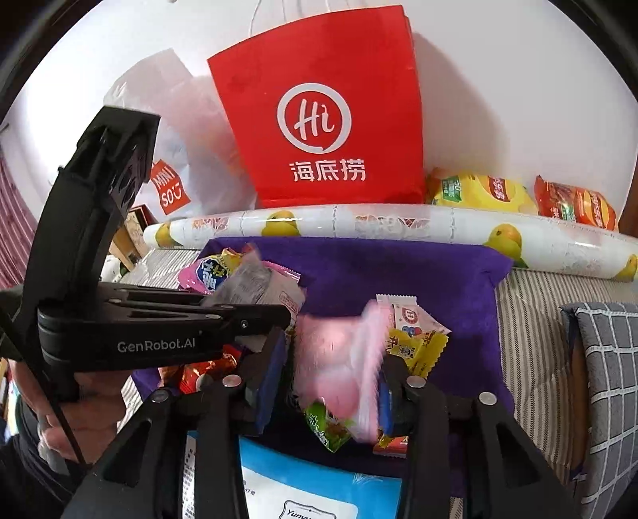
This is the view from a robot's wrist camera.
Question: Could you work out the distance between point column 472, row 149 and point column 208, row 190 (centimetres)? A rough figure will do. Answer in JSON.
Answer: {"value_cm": 40}

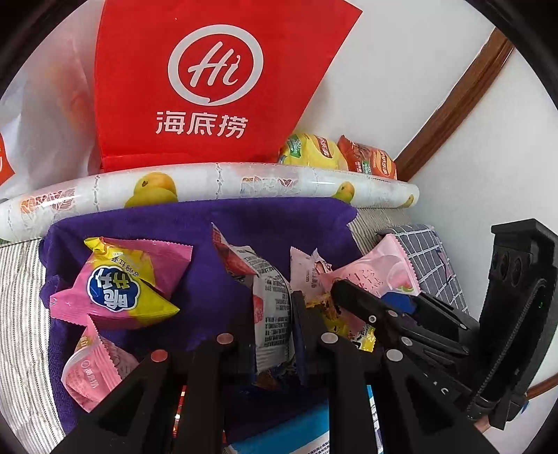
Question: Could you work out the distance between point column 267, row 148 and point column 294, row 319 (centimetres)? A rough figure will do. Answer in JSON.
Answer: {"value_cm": 21}

